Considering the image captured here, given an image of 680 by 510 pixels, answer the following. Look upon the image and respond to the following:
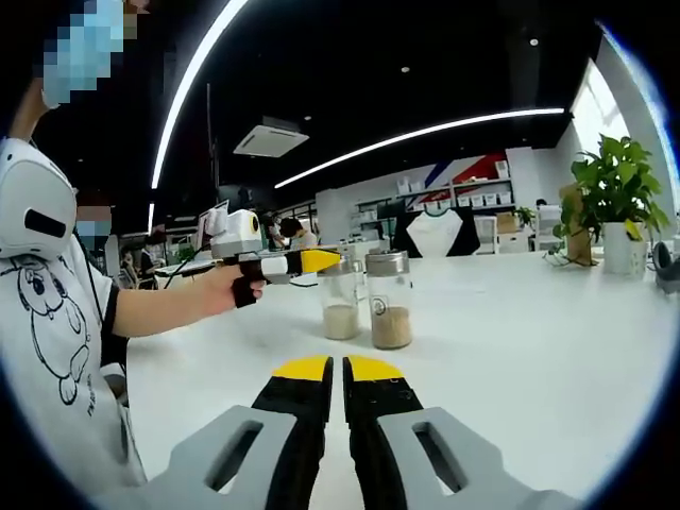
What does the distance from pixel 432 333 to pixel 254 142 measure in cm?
356.4

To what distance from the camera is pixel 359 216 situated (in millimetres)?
5371

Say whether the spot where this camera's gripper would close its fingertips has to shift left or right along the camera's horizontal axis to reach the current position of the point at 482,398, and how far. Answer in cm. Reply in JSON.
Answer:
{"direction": "right", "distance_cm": 11.4}

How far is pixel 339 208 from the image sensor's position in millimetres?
5536

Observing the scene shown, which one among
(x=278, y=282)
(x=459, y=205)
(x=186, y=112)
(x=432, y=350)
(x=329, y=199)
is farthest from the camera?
(x=329, y=199)

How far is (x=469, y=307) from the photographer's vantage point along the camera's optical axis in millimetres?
349

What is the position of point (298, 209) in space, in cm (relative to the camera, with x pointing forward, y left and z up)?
(553.1, 99.6, 113.2)

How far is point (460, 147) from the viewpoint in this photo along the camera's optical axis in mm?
4247

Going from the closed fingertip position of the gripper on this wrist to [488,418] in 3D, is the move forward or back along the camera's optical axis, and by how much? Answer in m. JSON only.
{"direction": "back", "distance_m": 0.019}

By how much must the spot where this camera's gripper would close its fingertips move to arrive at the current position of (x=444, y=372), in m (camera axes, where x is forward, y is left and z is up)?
(0.063, -0.100, -0.067)

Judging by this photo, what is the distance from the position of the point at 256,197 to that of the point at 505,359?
2.393 metres

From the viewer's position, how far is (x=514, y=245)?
2.012 meters

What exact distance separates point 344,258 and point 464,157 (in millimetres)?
5369

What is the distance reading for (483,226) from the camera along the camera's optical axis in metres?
2.108

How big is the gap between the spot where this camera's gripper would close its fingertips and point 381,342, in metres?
0.159

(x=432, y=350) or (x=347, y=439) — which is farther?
(x=432, y=350)

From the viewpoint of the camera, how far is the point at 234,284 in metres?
0.292

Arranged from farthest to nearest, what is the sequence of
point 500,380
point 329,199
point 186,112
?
point 329,199
point 186,112
point 500,380

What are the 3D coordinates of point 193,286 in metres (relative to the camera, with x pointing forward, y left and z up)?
(0.267, 0.202, -0.045)

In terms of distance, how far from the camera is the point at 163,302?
9.48 inches

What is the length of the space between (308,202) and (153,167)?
12.661 feet

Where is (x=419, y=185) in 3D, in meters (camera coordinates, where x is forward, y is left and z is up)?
(4.984, -1.965, 1.671)

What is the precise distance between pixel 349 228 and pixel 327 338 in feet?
17.084

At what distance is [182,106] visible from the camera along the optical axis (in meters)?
1.671

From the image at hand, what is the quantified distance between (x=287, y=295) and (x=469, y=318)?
49.5cm

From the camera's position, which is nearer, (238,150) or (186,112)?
(186,112)

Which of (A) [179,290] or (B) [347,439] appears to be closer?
(B) [347,439]
